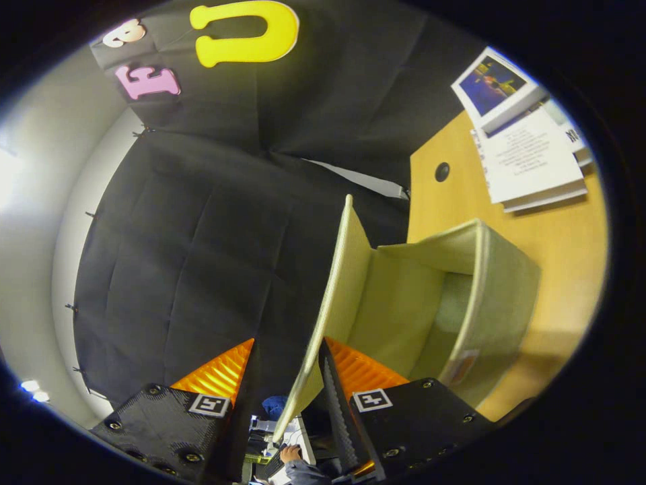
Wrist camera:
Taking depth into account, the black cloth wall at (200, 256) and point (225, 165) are 485 mm apart.
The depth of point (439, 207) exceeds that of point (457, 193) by 70 mm.
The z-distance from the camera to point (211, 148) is 882 mm.
